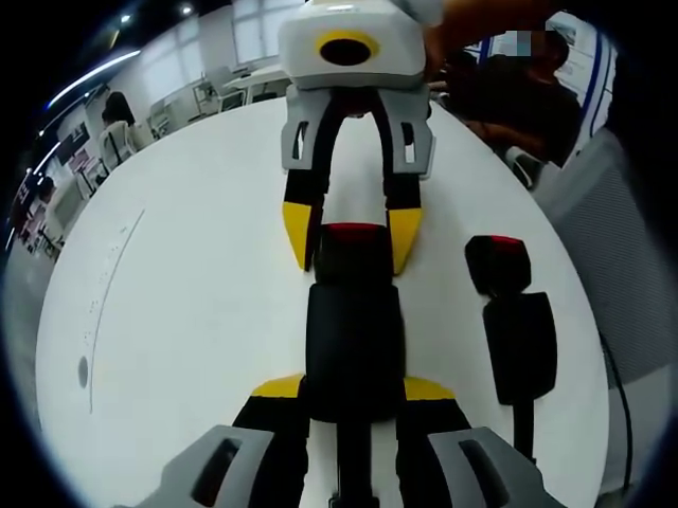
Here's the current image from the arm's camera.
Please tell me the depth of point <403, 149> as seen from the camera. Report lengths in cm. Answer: 12.1 centimetres
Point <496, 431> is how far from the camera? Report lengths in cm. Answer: 9.7 centimetres
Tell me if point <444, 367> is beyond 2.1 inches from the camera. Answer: Yes
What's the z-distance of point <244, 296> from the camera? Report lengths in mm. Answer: 153 millimetres
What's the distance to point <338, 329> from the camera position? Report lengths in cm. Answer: 10.7 centimetres
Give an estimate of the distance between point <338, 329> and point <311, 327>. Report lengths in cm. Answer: 1.4 centimetres
